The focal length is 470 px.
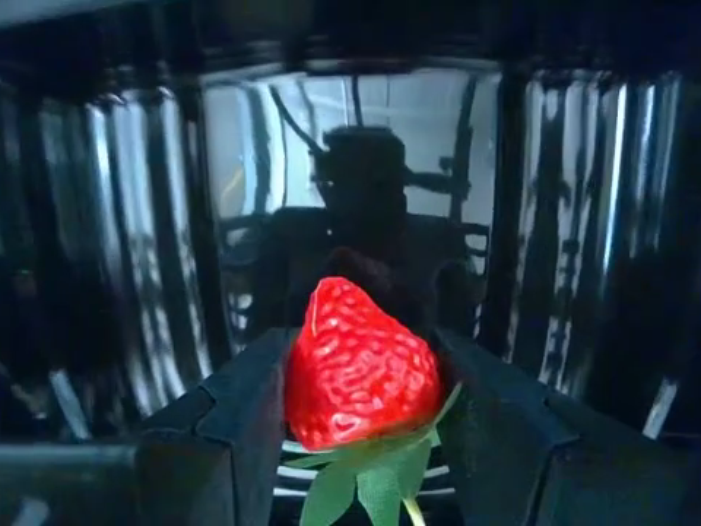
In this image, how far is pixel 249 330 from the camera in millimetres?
118

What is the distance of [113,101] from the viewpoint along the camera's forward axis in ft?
0.34

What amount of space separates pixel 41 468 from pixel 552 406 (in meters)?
0.06

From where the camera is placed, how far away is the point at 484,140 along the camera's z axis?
0.367ft

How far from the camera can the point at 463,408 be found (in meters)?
0.09

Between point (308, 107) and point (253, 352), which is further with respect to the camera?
point (308, 107)

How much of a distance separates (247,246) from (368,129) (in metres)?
0.04

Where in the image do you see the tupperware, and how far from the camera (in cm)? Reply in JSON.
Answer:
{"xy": [110, 278], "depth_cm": 10.9}

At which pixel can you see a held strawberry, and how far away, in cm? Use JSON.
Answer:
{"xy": [358, 370], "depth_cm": 8.8}

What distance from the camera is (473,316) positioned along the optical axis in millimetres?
119

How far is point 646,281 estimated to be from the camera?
10.8 centimetres

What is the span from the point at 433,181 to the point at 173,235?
6.4 centimetres

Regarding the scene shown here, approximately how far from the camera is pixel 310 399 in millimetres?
89

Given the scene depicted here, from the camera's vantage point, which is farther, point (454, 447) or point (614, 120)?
point (614, 120)

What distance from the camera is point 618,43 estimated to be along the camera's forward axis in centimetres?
9.6

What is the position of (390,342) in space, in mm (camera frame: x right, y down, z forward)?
(7, 15, 91)

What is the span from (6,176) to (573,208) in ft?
0.39

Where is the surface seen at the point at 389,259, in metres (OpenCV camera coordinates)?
(0.009, -0.001, 0.116)
